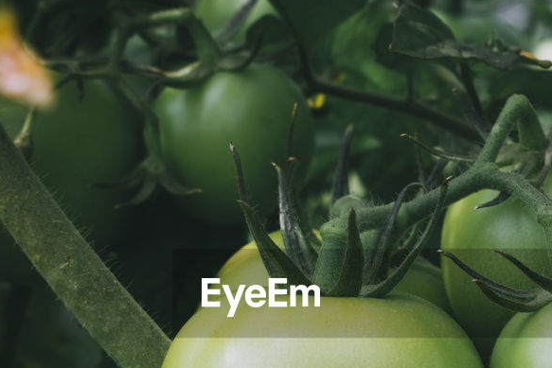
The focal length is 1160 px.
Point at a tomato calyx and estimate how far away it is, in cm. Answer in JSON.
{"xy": [337, 237], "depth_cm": 24.8}
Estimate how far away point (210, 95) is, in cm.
32.2
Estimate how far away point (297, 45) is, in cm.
36.7
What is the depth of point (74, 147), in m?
0.32
